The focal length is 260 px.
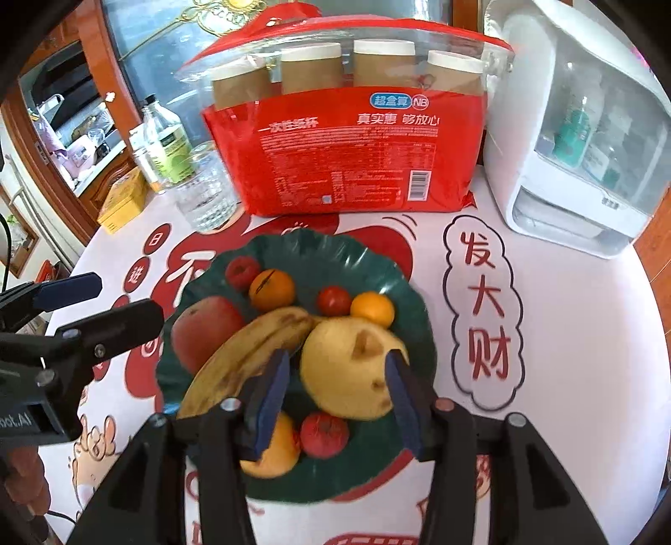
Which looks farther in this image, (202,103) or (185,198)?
(202,103)

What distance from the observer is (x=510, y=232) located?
257 millimetres

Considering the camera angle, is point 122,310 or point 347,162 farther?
point 347,162

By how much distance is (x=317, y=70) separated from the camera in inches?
6.15

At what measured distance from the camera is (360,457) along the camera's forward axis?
0.147 meters

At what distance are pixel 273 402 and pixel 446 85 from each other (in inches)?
10.05

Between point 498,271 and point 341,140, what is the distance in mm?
204

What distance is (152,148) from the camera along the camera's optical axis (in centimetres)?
29.3

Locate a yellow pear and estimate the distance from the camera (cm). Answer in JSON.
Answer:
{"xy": [352, 369], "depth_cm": 14.0}

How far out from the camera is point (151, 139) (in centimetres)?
28.8

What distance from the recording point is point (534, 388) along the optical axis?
165 millimetres

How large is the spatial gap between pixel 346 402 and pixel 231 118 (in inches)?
9.80

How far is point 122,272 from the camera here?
298mm

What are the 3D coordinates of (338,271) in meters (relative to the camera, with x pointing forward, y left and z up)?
(0.230, -0.002, 0.016)

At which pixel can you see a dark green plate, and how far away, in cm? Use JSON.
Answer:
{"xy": [319, 252], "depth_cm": 24.0}

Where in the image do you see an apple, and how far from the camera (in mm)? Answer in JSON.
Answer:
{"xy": [206, 331], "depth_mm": 164}

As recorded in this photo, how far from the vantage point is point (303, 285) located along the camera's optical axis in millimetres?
232

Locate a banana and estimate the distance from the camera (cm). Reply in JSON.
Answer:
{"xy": [252, 352], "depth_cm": 14.7}

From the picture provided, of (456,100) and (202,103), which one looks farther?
(202,103)

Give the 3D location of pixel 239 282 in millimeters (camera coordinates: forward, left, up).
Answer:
(222, 88, 5)

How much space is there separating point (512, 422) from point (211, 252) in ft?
1.062
